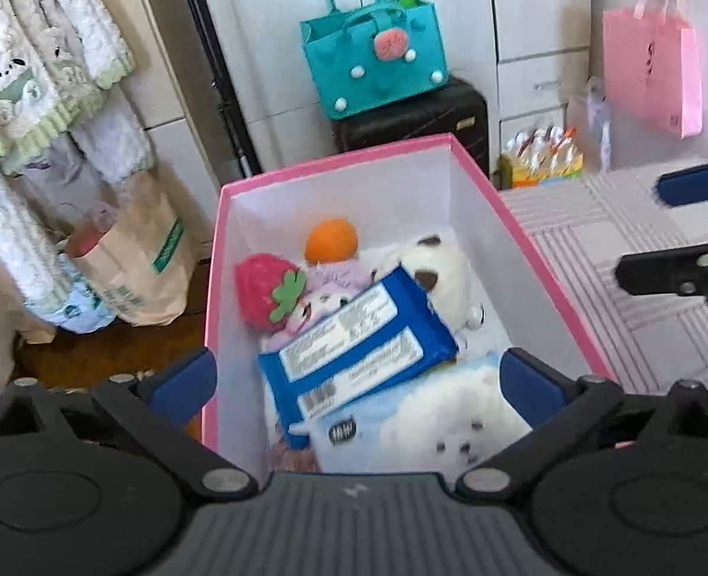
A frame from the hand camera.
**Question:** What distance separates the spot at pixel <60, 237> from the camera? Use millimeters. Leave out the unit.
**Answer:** 1190

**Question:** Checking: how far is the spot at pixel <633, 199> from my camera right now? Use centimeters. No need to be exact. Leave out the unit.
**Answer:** 43

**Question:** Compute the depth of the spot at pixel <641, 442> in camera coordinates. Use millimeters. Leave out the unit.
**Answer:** 65

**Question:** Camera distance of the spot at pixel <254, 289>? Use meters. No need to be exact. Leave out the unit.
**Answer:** 0.34

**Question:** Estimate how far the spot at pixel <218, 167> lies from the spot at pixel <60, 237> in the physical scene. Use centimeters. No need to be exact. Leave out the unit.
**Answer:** 57

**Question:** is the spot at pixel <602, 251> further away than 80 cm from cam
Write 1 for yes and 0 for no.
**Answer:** 0

